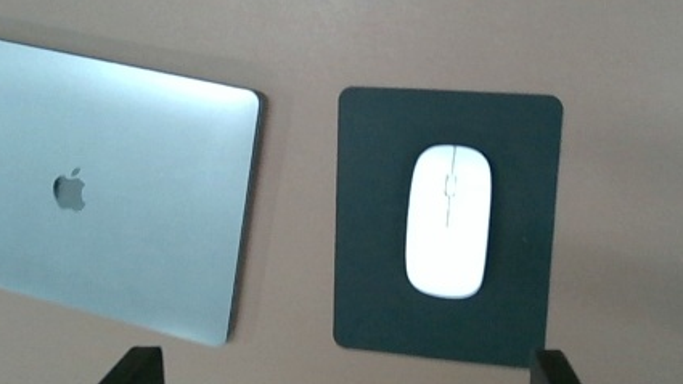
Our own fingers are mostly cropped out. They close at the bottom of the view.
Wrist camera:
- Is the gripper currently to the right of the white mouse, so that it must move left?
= Nope
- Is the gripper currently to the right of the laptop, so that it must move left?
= Yep
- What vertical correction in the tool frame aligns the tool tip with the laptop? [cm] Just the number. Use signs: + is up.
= 0.2
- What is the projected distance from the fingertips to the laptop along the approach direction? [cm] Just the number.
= 34.1
